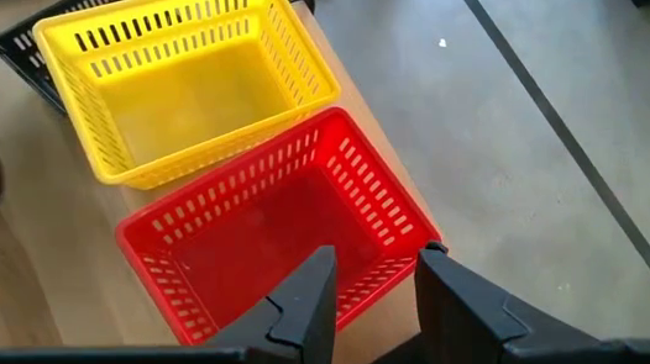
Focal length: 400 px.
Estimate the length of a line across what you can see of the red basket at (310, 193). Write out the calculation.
True size ≈ 15.6 cm
Edge pixels: (163, 312), (398, 181)
Size in pixels = √((398 - 163)² + (312 - 181)²) = 269 px
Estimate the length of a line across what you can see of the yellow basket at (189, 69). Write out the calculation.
True size ≈ 15.7 cm
Edge pixels: (70, 115), (299, 20)
Size in pixels = √((299 - 70)² + (115 - 20)²) = 248 px
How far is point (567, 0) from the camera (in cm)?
199.5
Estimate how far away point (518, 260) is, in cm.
143.3
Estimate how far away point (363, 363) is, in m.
0.41
